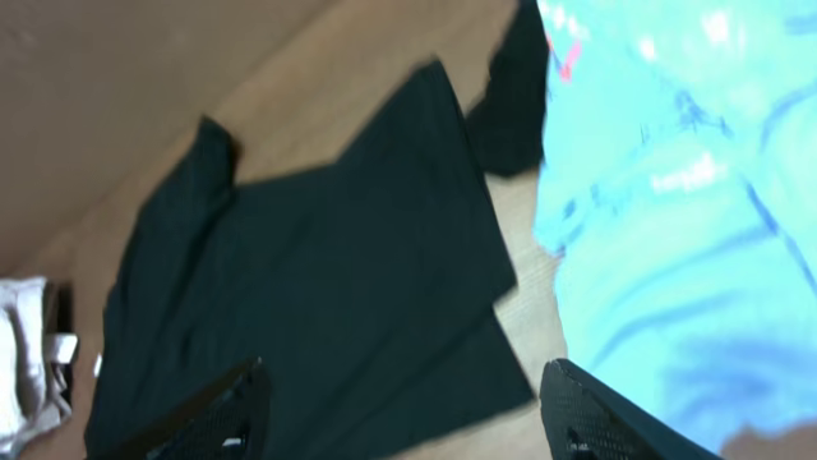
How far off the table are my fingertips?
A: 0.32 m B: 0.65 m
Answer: A
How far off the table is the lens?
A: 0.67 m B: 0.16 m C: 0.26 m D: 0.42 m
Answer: D
